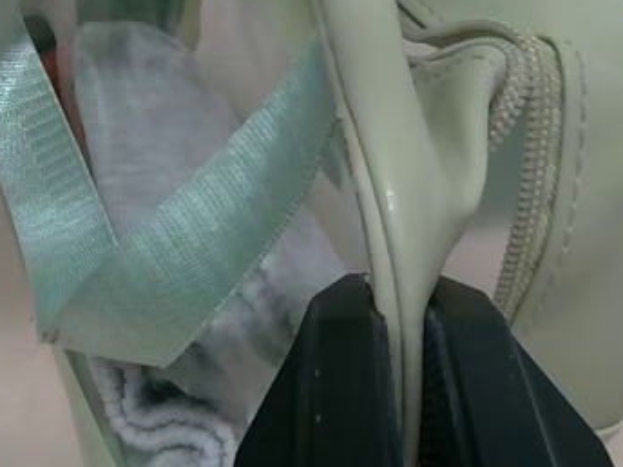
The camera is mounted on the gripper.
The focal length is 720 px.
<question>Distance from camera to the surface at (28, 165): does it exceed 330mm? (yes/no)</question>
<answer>No.</answer>
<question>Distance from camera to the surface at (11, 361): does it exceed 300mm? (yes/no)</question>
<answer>No.</answer>
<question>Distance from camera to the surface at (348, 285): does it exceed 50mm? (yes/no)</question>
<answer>Yes.</answer>
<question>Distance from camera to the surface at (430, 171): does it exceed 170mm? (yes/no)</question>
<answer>No.</answer>
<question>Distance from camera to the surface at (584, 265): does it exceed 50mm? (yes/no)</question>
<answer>Yes.</answer>
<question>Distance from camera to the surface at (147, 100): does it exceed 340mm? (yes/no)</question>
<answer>No.</answer>
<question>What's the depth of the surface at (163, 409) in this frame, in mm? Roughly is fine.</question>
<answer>Depth: 180mm.</answer>
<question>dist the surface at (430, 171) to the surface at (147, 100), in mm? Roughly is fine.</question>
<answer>approx 149mm</answer>
